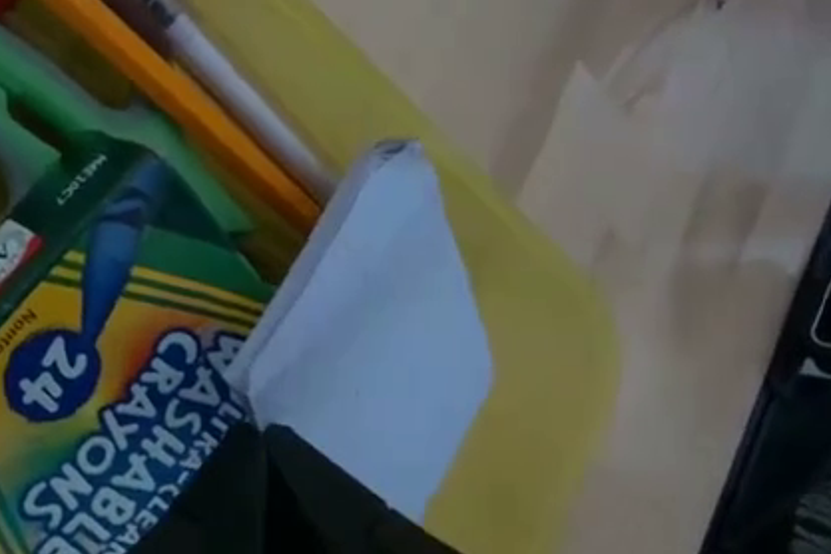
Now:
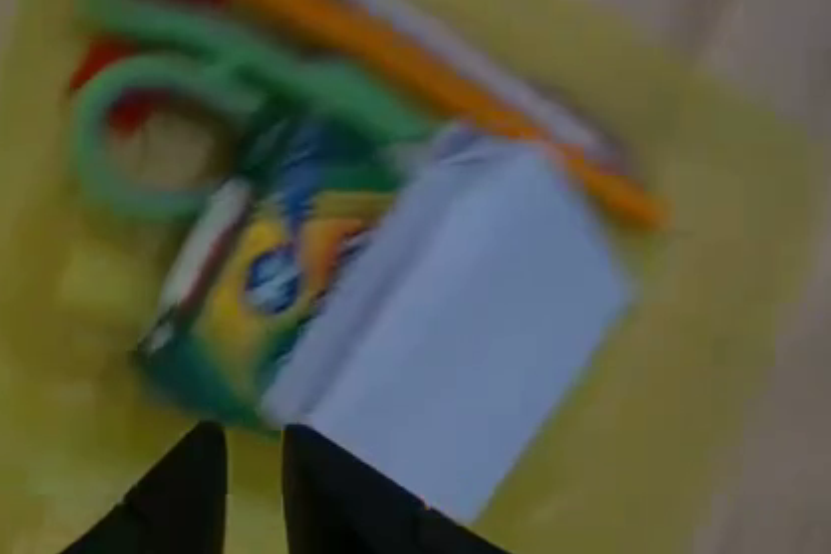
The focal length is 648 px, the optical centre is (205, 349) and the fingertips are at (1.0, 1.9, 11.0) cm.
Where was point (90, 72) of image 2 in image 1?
out of view
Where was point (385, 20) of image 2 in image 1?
[209, 86]
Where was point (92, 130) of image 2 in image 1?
out of view
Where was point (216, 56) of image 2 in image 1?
out of view
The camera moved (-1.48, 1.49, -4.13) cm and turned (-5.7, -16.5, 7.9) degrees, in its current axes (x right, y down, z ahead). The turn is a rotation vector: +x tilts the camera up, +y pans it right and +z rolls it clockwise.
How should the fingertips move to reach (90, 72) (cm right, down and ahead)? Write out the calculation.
Match in image 1: out of view, so can't triangulate
Depth ≈ 15.3 cm
Right of the camera = (x - centre x) · depth / focal length = (90 - 205) · 15.3 / 648 = -2.7 cm
Down from the camera = (y - centre y) · depth / focal length = (72 - 349) · 15.3 / 648 = -6.5 cm
Offset = (right, down, depth) - fingertips = (-2.7, -6.5, 15.3) - (1.0, 1.9, 11.0) = (-3.7, -8.4, 4.3) cm
Between the fingers? no
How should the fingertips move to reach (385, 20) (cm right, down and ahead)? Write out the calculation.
Match in image 1: (209, 86)
Lens distortion: small
With the camera's turn undone = (209, 86) rotated by (5.7, 16.5, -7.9) degrees = (361, -16)
Shift in y = -16 - 20 = -36 px
Pixels from centre = -16 - 349 = -365 px
Depth = (focal length · move down - pixels from centre · move ahead) / shift = (648 · 1.49 - (-365) · (-4.13)) / (-36) = (965.52 - 1507.45) / (-36) = -541.93 / (-36) = 15.1 cm
Right of the camera = (x - centre x) · depth / focal length = (385 - 205) · 15.1 / 648 = 4.2 cm
Down from the camera = (y - centre y) · depth / focal length = (20 - 349) · 15.1 / 648 = -7.7 cm
Offset = (right, down, depth) - fingertips = (4.2, -7.7, 15.1) - (1.0, 1.9, 11.0) = (3.2, -9.6, 4.1) cm
Between the fingers? no
